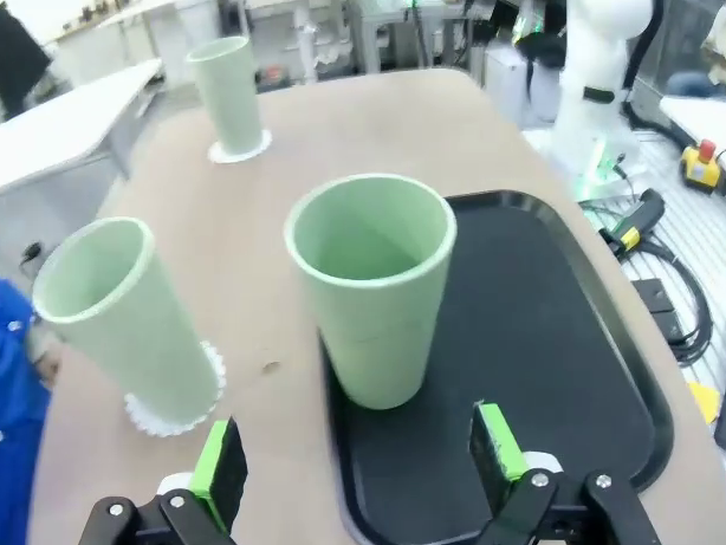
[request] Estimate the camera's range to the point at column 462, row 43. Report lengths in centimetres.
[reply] 207.3 cm.
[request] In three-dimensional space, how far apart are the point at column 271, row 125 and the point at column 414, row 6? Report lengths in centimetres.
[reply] 144.9 cm.
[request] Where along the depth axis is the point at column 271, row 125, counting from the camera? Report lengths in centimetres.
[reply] 64.3 cm.
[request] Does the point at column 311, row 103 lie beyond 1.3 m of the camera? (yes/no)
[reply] No.
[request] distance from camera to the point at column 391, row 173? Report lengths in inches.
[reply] 20.6 in.
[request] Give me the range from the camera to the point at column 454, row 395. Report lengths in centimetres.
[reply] 31.7 cm.
